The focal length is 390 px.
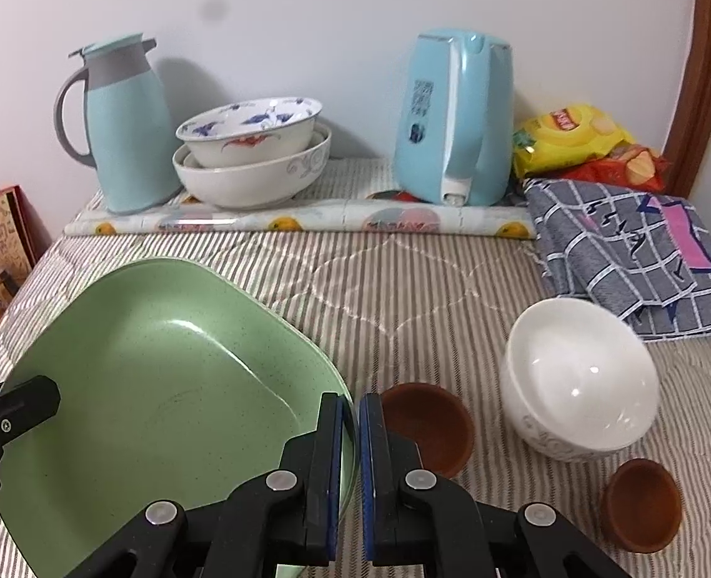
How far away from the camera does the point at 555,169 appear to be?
44.3 centimetres

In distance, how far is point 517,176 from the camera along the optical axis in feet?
1.469

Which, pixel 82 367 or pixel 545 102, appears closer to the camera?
pixel 82 367

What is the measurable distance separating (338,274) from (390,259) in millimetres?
55

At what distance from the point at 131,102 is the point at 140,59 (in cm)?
6.2

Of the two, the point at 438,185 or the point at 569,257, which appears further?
the point at 438,185

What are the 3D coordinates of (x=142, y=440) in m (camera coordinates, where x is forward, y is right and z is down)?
(0.135, -0.089, 0.063)

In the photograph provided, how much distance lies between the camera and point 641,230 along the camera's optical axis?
13.39 inches

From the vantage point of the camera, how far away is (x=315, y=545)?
0.060 m

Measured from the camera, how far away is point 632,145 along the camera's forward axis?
1.237ft

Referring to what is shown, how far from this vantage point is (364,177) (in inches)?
19.87

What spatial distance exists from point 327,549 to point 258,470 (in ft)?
0.258

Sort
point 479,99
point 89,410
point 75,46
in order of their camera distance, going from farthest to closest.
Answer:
point 75,46, point 479,99, point 89,410

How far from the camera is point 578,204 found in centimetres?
35.2

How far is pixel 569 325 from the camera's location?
0.261 meters

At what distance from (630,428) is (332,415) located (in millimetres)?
217

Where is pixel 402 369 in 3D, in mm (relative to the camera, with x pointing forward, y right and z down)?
(291, 37, 62)
